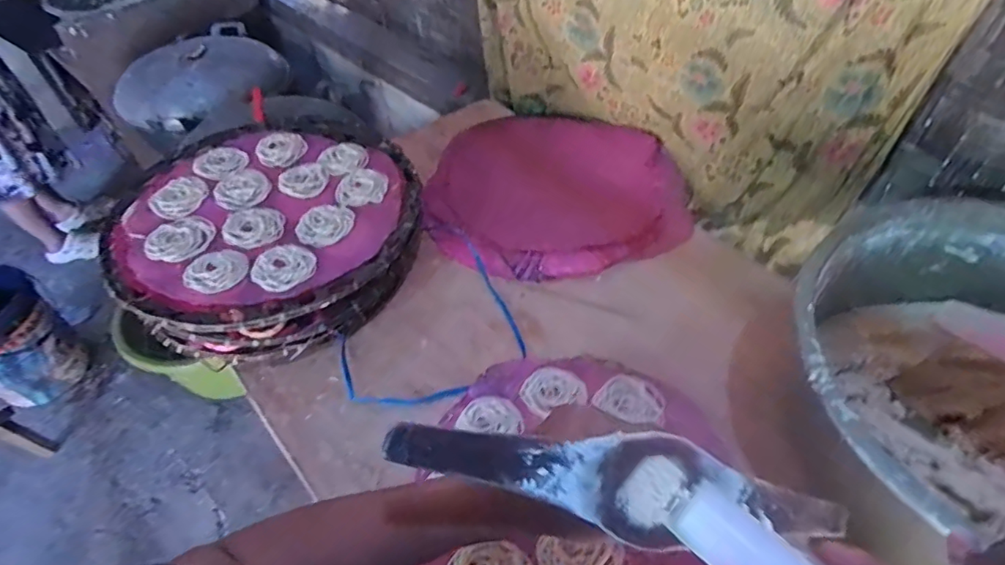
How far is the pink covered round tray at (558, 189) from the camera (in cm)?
88.5
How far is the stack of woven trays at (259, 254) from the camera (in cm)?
77.4
